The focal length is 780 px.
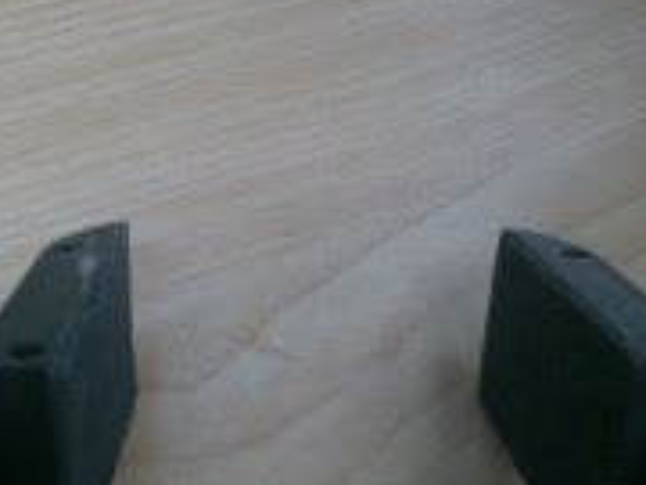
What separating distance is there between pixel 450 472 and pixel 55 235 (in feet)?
0.22

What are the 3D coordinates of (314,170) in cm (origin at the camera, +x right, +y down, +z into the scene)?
(-0.2, -1.2, 12.8)

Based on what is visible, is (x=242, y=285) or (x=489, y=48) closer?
(x=242, y=285)

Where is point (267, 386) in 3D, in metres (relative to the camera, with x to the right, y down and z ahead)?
(-0.008, 0.020, 0.108)

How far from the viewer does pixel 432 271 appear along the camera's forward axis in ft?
0.40

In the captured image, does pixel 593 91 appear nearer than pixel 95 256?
No

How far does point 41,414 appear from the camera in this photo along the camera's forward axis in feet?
0.22

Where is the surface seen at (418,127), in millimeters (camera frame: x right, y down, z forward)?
(16, -19, 135)

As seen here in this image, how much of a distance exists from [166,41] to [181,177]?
1.18 inches

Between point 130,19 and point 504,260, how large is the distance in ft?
0.28

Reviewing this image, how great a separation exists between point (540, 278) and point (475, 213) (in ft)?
0.14

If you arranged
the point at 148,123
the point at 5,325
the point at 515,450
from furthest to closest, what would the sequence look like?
the point at 148,123 → the point at 515,450 → the point at 5,325

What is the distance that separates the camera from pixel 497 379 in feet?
0.33

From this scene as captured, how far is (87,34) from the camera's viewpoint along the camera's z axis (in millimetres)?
138

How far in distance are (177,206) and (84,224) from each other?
15 mm

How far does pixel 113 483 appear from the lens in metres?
0.09

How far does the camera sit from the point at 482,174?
131mm

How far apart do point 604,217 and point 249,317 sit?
60 mm

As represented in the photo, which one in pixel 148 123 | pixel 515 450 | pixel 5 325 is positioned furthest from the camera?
pixel 148 123

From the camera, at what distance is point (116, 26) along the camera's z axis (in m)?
0.14

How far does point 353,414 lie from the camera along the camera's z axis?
0.11 metres

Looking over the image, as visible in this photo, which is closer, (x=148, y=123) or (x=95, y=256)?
(x=95, y=256)

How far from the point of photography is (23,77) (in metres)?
0.13
